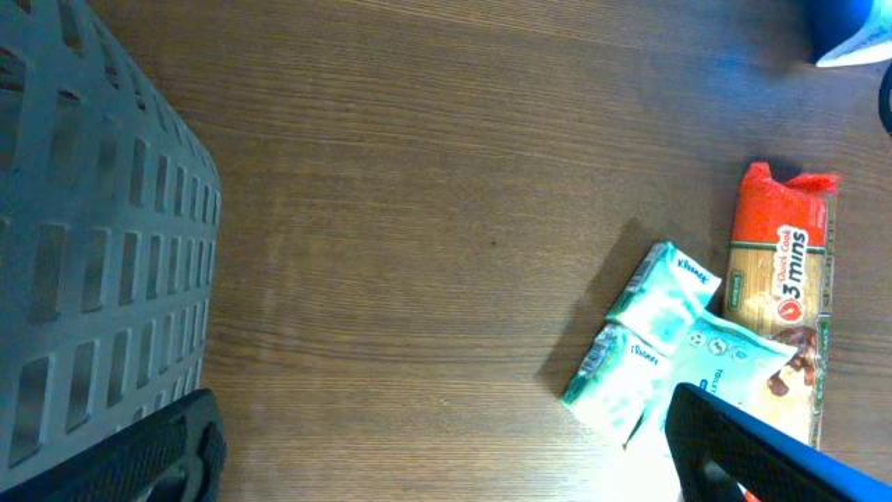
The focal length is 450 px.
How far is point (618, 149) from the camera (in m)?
0.381
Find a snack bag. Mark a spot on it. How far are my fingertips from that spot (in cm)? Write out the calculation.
Where the fingertips would meet: at (443, 411), depth ≈ 9.5 cm
Snack bag: at (778, 286), depth ≈ 36.3 cm
Ahead = object depth − fingertip depth = 36.3 − 9.5 = 26.8 cm
Right of the fingertips ≈ 26.8 cm
Down from the fingertips ≈ -0.5 cm
Total distance = √(ahead² + right² + down²) = √(26.8² + 26.8² + (-0.5)²) = 37.9 cm
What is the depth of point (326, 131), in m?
0.339
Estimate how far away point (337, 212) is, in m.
0.339
